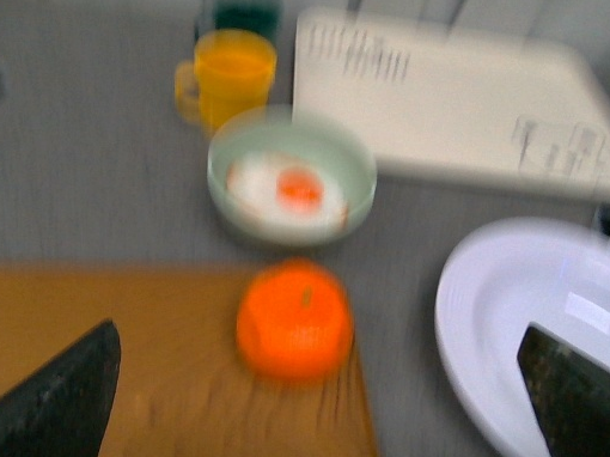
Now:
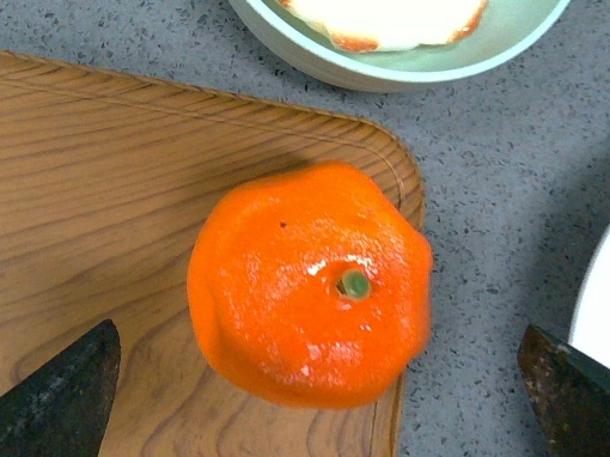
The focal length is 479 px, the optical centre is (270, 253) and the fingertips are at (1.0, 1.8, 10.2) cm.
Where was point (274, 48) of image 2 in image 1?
[254, 232]
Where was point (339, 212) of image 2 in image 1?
[295, 273]
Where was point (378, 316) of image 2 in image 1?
[321, 310]
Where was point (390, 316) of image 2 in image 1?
[327, 310]
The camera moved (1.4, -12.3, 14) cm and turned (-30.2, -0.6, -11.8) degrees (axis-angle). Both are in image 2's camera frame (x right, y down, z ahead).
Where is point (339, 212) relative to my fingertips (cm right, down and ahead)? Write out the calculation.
Same point in image 1: (295, 273)
Lens distortion: small
Without the rotation = (295, 273) rotated by (30.2, 0.6, 11.8) degrees = (327, 9)
Parallax in y = 9 - 212 = -203 px
Pixels from centre = 9 - 253 = -244 px
Depth = (focal length * move down - pixels from centre * move ahead) / parallax = (479 * (-12.3) - (-244) * 14) / (-203) = (-5891.7 - (-3416)) / (-203) = -2475.7 / (-203) = 12.2 cm
Right of the camera = (x - centre x) * depth / focal length = (339 - 270) * 12.2 / 479 = 1.8 cm
Down from the camera = (y - centre y) * depth / focal length = (212 - 253) * 12.2 / 479 = -1.0 cm
From the fingertips = (right, down, depth) - fingertips = (1.8, -1.0, 12.2) - (1.0, 1.8, 10.2) = (0.8, -2.8, 2.0) cm
Between the fingers? no
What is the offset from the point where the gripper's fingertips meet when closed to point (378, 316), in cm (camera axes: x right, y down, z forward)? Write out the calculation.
Same point in image 1: (321, 310)
Lens distortion: small
Without the rotation = (321, 310) rotated by (30.2, 0.6, 11.8) degrees = (344, 59)
Parallax in y = 59 - 316 = -257 px
Pixels from centre = 59 - 253 = -194 px
Depth = (focal length * move down - pixels from centre * move ahead) / parallax = (479 * (-12.3) - (-194) * 14) / (-257) = (-5891.7 - (-2716)) / (-257) = -3175.7 / (-257) = 12.4 cm
Right of the camera = (x - centre x) * depth / focal length = (378 - 270) * 12.4 / 479 = 2.8 cm
Down from the camera = (y - centre y) * depth / focal length = (316 - 253) * 12.4 / 479 = 1.6 cm
From the fingertips = (right, down, depth) - fingertips = (2.8, 1.6, 12.4) - (1.0, 1.8, 10.2) = (1.8, -0.2, 2.2) cm
Between the fingers? no
